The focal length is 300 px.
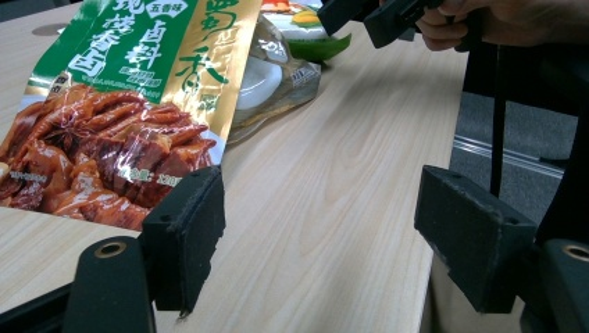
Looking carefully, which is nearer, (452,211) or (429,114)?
(452,211)

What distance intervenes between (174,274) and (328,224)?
0.423ft

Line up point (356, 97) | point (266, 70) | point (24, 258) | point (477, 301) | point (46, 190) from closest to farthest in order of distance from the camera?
point (477, 301) < point (24, 258) < point (46, 190) < point (266, 70) < point (356, 97)

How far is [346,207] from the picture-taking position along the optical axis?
0.198 m

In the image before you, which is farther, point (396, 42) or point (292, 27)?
point (396, 42)

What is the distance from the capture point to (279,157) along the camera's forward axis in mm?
231

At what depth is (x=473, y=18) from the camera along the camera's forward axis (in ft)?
0.857

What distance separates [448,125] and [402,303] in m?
0.180

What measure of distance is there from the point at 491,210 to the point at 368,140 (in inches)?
7.14

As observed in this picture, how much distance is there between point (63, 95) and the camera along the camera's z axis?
8.58 inches

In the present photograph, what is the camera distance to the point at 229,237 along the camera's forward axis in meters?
0.178

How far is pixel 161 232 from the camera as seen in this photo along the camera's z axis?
2.68 inches

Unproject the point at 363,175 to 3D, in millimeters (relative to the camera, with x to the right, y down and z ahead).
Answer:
(51, 7, 220)

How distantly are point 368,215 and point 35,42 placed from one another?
44.7cm

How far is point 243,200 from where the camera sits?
0.653 feet

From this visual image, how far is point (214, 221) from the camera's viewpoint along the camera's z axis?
0.092 meters

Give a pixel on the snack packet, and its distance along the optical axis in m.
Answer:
[132, 104], 0.220 m

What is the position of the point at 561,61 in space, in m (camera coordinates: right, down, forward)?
(0.223, -0.086, 0.247)
